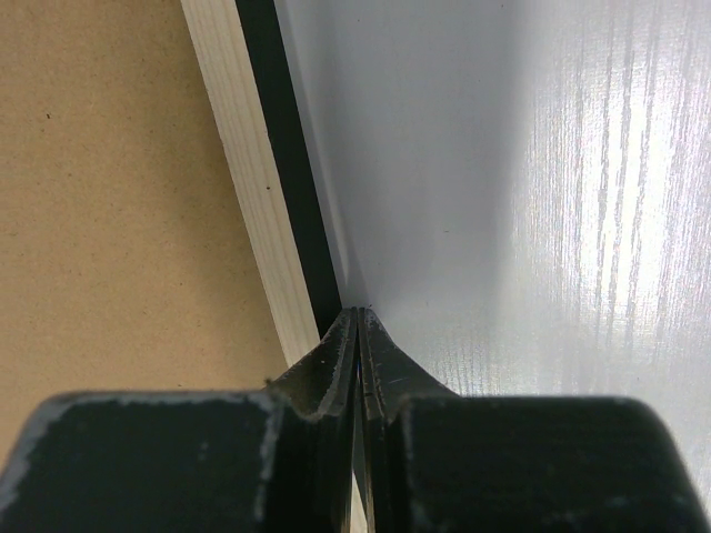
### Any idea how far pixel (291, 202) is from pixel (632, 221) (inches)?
3.8

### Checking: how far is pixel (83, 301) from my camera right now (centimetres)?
16.4

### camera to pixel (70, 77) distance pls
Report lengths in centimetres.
13.4

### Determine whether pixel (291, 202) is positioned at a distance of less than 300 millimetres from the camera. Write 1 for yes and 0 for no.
1

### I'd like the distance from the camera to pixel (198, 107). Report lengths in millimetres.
136

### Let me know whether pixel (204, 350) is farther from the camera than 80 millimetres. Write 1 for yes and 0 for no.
1

